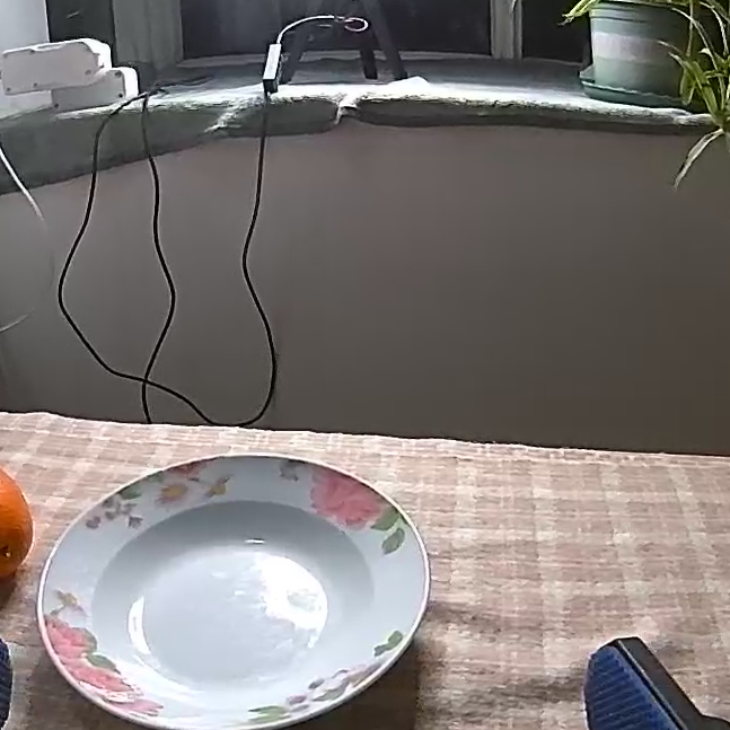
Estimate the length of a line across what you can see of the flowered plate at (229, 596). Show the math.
Actual size ≈ 17.7 cm
Edge pixels: (42, 633), (426, 556)
Size in the image = √((426 − 42)² + (633 − 556)²) = 392 px
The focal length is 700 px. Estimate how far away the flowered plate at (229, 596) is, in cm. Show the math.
Distance = focal length × actual size ÷ size in the image = 700 × 17.7 ÷ 392 = 31.6 cm
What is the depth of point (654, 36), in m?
0.533
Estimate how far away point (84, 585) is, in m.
0.323
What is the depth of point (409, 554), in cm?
32.0
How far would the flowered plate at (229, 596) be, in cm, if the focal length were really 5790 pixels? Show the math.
Distance = focal length × actual size ÷ size in the image = 5790 × 17.7 ÷ 392 = 261.4 cm
